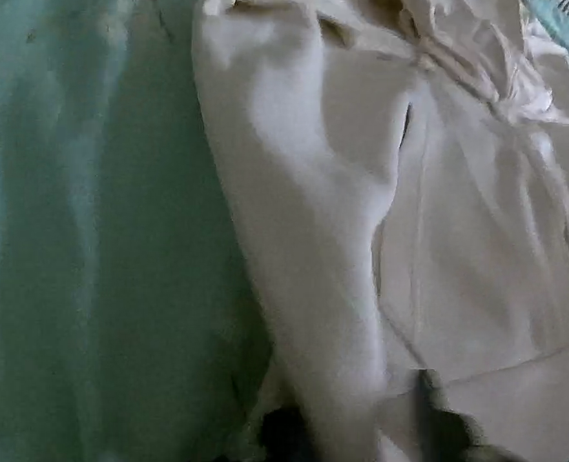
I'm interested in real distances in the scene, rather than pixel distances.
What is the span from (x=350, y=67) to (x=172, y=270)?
0.164m

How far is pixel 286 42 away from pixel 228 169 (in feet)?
0.300

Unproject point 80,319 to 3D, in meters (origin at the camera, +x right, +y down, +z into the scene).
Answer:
(-0.065, 0.025, 0.111)

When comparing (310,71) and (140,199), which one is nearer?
(140,199)

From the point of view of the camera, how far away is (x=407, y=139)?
21.0 cm

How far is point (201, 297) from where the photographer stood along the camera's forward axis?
12.9 centimetres

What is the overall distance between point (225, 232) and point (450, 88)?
0.215 metres

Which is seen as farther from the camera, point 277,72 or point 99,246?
point 277,72

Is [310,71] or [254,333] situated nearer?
[254,333]

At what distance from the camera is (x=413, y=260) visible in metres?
0.171

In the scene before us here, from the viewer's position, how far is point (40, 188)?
4.93 inches

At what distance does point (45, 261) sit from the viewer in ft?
0.376

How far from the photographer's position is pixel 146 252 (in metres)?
0.130

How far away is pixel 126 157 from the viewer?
14.5cm

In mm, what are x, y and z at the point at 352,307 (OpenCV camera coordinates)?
(21, 24, 120)

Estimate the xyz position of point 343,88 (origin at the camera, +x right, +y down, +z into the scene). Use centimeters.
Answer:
(2.9, -7.7, 20.4)

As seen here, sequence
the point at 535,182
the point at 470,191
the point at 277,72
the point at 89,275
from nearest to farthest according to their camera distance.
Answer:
the point at 89,275 < the point at 277,72 < the point at 470,191 < the point at 535,182

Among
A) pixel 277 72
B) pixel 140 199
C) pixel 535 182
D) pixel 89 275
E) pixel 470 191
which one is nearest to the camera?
pixel 89 275

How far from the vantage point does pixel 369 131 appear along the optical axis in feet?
0.605

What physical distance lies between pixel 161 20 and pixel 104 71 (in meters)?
0.055

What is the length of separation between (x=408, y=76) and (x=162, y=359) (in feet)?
0.734

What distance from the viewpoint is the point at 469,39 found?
277 millimetres

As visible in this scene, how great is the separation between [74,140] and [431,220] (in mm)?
167
